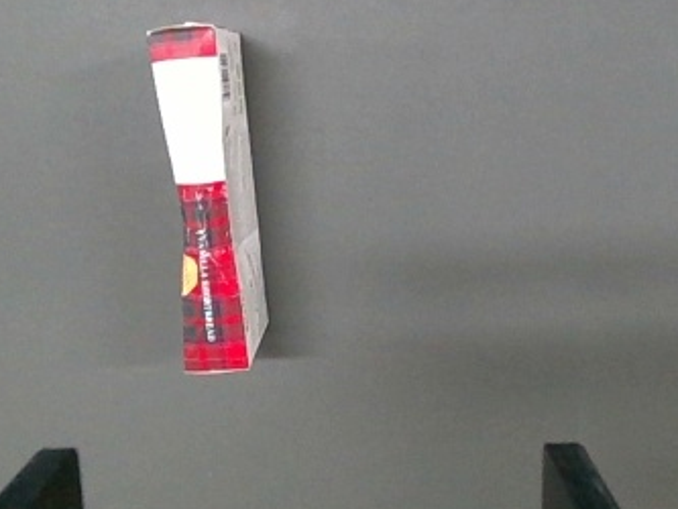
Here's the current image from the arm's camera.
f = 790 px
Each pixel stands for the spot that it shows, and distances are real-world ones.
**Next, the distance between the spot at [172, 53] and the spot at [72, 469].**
34.4 centimeters

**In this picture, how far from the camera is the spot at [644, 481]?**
58.7 centimeters

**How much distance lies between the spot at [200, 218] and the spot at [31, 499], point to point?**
36.3 centimeters

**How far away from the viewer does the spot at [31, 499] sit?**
12.6 centimeters

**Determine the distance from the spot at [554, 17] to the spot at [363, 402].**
29.4 centimeters

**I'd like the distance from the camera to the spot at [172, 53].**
44.6 centimeters

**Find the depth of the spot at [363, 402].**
57.1 centimeters

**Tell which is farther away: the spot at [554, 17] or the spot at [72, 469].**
The spot at [554, 17]

